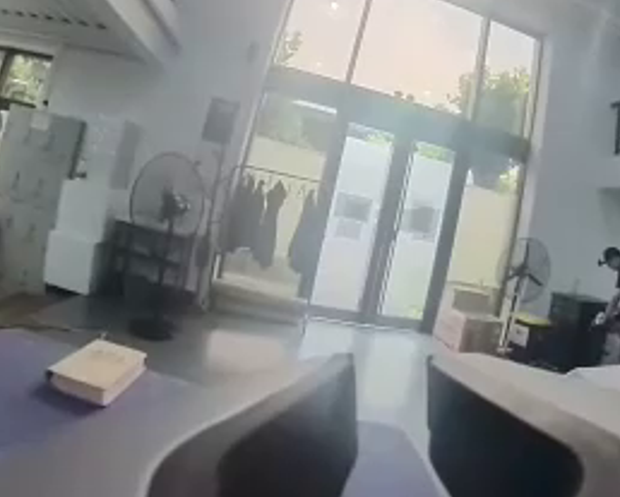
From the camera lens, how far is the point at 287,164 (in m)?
4.06

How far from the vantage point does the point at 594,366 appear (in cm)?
356.0

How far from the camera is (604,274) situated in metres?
4.29

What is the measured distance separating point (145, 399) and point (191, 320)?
273.1cm

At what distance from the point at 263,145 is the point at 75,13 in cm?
245.2

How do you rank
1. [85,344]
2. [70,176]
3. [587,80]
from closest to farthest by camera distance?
1. [85,344]
2. [70,176]
3. [587,80]

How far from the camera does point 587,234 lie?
4206mm

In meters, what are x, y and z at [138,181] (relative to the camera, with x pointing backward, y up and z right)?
(-3.361, 0.590, -1.643)

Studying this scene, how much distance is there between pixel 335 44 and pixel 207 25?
4.904 ft

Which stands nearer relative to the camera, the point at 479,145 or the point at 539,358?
the point at 539,358

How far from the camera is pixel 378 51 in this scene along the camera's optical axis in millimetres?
3957

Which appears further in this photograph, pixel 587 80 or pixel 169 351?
pixel 587 80

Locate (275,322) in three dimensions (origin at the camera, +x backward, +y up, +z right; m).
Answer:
(-3.927, -0.789, -0.375)

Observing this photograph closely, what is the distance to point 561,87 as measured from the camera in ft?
12.90

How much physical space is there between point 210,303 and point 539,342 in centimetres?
365.2

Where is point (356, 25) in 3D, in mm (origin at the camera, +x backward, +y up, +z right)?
(-3892, 2737, 491)

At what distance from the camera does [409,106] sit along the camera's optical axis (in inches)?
160.53

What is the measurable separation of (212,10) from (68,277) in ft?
10.20

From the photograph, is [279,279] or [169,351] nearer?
[169,351]

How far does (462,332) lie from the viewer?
3.62 m

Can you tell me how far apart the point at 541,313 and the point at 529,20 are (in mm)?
4210

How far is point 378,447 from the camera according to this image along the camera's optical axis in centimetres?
85.8

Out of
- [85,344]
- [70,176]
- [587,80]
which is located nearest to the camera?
[85,344]
